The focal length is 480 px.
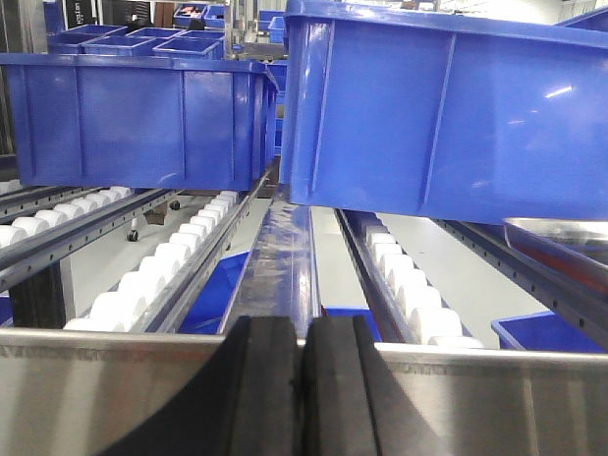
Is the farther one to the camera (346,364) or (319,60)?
(319,60)

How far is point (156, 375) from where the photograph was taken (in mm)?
163

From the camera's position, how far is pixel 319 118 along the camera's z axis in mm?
404

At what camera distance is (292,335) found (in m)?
0.10

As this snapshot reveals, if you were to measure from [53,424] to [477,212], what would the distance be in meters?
0.39

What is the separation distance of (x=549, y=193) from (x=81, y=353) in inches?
16.41

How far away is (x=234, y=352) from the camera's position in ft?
0.29

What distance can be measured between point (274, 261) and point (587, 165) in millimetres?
305

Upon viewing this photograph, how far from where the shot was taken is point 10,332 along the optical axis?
160 mm

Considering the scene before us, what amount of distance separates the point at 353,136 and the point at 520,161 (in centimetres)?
16.4

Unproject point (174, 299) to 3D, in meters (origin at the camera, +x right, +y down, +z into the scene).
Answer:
(-0.088, 0.048, 0.333)

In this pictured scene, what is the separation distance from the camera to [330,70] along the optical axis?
0.41 metres

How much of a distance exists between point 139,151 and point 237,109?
16.6 centimetres

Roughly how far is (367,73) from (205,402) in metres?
0.37

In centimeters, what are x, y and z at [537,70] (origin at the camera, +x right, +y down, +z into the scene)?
(19.8, -13.4, 41.4)

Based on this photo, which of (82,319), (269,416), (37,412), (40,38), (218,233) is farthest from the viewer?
(40,38)

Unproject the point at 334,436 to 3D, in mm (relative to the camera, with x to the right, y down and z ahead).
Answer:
(4, 29, 71)

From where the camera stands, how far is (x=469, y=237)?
56.0cm

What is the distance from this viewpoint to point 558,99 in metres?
0.43

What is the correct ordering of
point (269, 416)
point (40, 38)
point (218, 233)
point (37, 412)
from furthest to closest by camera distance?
point (40, 38), point (218, 233), point (37, 412), point (269, 416)

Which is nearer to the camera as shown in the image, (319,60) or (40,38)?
(319,60)

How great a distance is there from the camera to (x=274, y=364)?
86 millimetres

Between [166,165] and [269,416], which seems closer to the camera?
[269,416]
